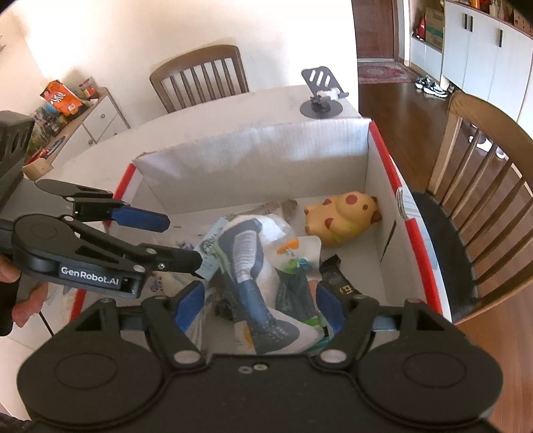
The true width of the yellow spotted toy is 48 mm.
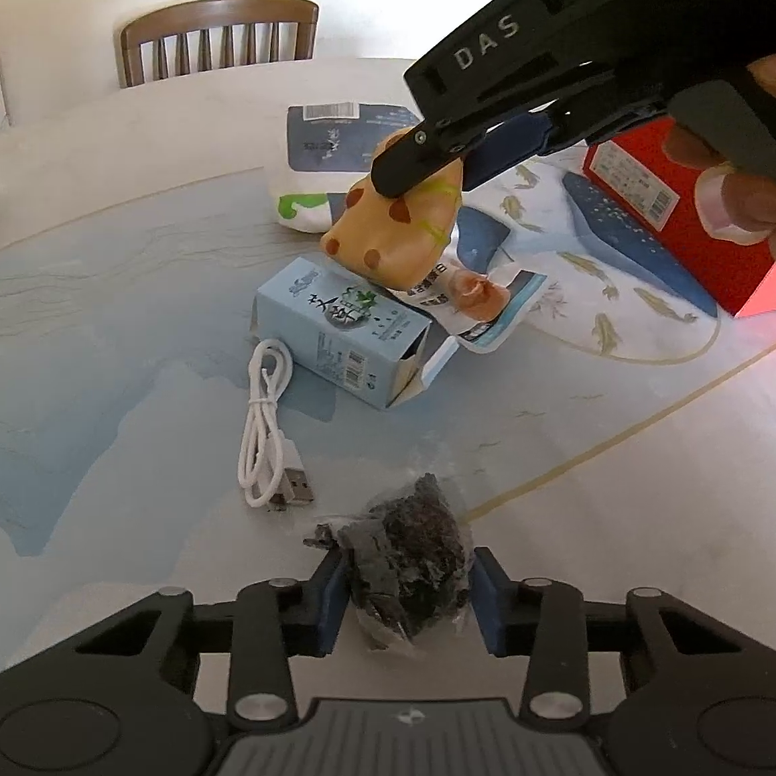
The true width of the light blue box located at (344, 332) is 45 mm.
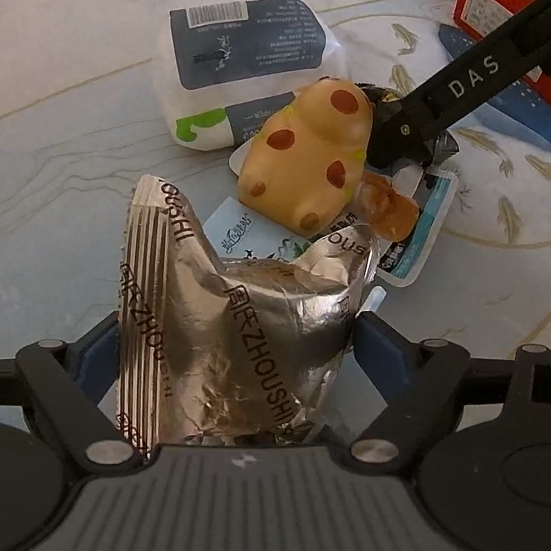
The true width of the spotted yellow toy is 48 mm.
